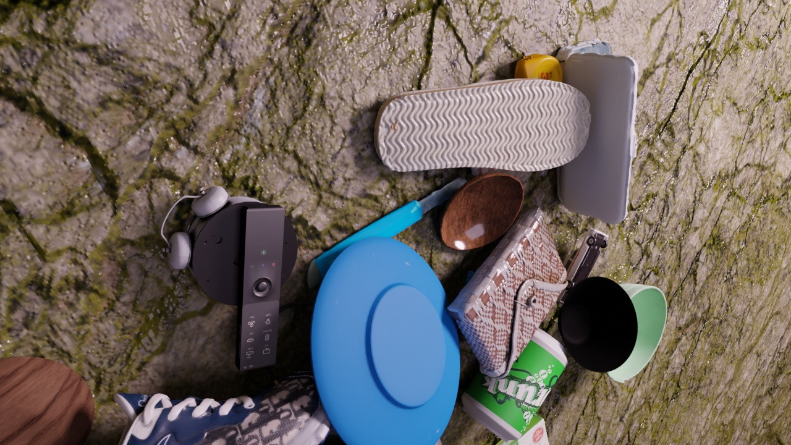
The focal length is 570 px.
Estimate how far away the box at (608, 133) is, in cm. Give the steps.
Edges: (597, 40), (597, 218)
Actual span across the line of sight ≈ 22.2 cm
Span in the image = 218 − 40 = 178 px
Depth = focal length × actual span / span in the image = 570 × 22.2 / 178 = 71.1 cm
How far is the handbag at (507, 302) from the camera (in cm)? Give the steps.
Edges: (539, 208), (490, 376)
Actual span across the line of sight ≈ 21.1 cm
Span in the image = √((539 − 490)² + (376 − 208)²) = 175 px
Depth = focal length × actual span / span in the image = 570 × 21.1 / 175 = 68.7 cm
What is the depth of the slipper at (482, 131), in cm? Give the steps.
Edges: (374, 124), (590, 124)
Actual span across the line of sight ≈ 23.6 cm
Span in the image = 590 − 374 = 216 px
Depth = focal length × actual span / span in the image = 570 × 23.6 / 216 = 62.3 cm
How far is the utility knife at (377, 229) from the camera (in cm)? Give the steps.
Edges: (307, 278), (462, 177)
Actual span across the line of sight ≈ 19.8 cm
Span in the image = √((462 − 307)² + (278 − 177)²) = 185 px
Depth = focal length × actual span / span in the image = 570 × 19.8 / 185 = 61.0 cm
